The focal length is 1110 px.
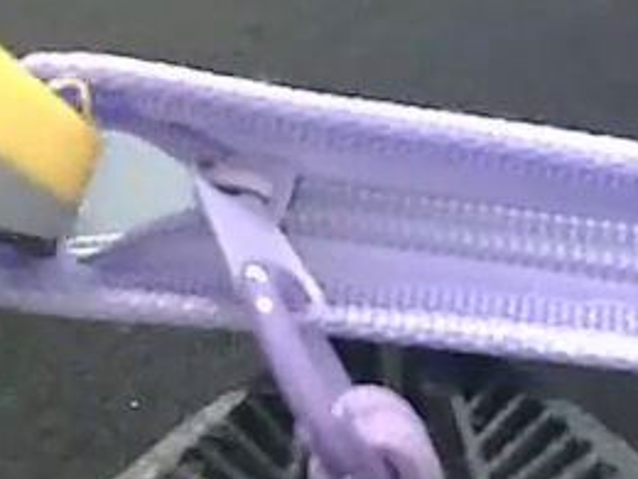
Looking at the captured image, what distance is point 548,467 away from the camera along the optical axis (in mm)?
106

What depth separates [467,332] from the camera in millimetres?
119

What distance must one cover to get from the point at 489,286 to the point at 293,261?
0.87 inches

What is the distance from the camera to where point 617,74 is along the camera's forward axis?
372 mm

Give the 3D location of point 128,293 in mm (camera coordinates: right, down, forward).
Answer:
(-22, 6, 133)

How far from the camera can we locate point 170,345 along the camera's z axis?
0.292 m

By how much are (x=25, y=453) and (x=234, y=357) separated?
0.052 metres

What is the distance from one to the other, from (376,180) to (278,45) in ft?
0.932

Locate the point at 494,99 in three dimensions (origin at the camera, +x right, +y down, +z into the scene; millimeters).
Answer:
(58, -47, 366)

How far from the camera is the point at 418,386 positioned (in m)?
0.121

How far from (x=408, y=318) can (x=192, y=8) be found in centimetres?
32.1

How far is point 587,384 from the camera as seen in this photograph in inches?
10.66

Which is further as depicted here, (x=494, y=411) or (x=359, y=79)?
(x=359, y=79)

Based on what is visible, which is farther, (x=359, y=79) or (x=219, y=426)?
(x=359, y=79)

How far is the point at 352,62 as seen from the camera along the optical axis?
38.8cm

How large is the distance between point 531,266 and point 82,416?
178 mm

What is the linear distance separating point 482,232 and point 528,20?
0.298 m

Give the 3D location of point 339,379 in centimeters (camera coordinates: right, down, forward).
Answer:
(0.2, 1.4, 11.3)

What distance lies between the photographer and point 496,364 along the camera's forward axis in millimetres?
123

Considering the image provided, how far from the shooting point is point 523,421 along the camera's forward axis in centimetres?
11.4
